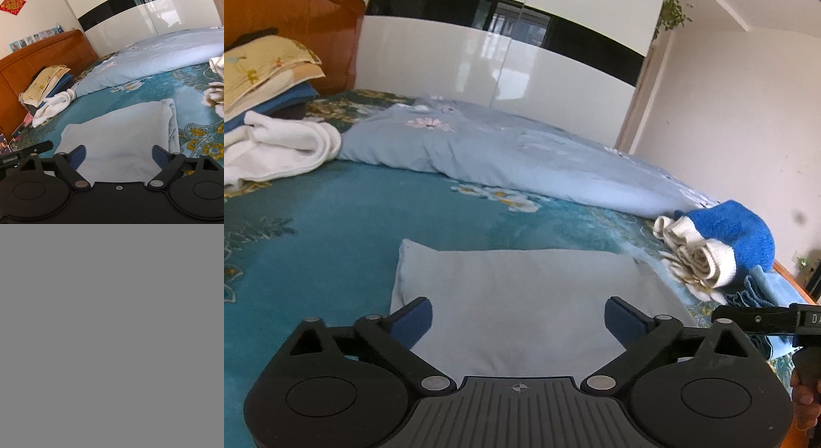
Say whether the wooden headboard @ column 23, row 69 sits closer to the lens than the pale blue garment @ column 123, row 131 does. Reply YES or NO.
NO
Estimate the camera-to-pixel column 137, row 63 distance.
approximately 53.0 centimeters
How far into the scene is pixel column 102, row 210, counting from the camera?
approximately 4.0 centimeters
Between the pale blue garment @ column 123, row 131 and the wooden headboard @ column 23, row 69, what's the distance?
approximately 111.5 centimeters
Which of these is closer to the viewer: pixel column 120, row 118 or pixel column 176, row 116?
pixel column 176, row 116
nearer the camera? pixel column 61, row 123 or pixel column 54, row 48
pixel column 61, row 123
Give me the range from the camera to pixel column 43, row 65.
approximately 106.9 centimeters
